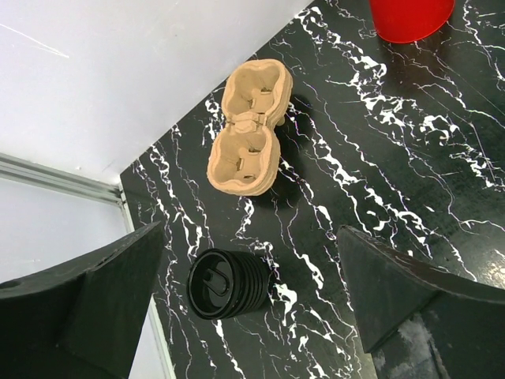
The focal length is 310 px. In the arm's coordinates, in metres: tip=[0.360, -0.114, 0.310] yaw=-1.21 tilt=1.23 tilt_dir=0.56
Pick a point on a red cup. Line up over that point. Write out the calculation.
Red cup: pixel (402, 21)
Spot straight below the gripper: (362, 271)
Error right in the picture ≈ 0.093 m
Error up in the picture ≈ 0.323 m
Picture right, in the arm's axes = (cos(yaw), sin(yaw)) = (cos(-1.21), sin(-1.21)) = (0.353, -0.936)
Picture up, in the arm's axes = (-sin(yaw), cos(yaw)) = (0.936, 0.353)
Move = error right × picture right + error up × picture up = 0.093 × (0.353, -0.936) + 0.323 × (0.936, 0.353) = (0.335, 0.027) m
Target = tip + move = (0.360, -0.114) + (0.335, 0.027) = (0.695, -0.087) m
Distance to move = √(0.335² + 0.027²) = 0.336 m
Lined up before moving (within 0.02 m)? 0.336 ≥ 0.02, so no
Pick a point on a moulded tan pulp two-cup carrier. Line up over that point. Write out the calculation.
Moulded tan pulp two-cup carrier: pixel (242, 167)
Spot straight below the gripper: (362, 271)
Error right in the picture ≈ -0.165 m
Error up in the picture ≈ 0.164 m
Picture right, in the arm's axes = (cos(yaw), sin(yaw)) = (cos(-1.21), sin(-1.21)) = (0.353, -0.936)
Picture up, in the arm's axes = (-sin(yaw), cos(yaw)) = (0.936, 0.353)
Move = error right × picture right + error up × picture up = -0.165 × (0.353, -0.936) + 0.164 × (0.936, 0.353) = (0.095, 0.212) m
Target = tip + move = (0.360, -0.114) + (0.095, 0.212) = (0.455, 0.098) m
Distance to move = √(0.095² + 0.212²) = 0.232 m
Lined up before moving (within 0.02 m)? 0.232 ≥ 0.02, so no
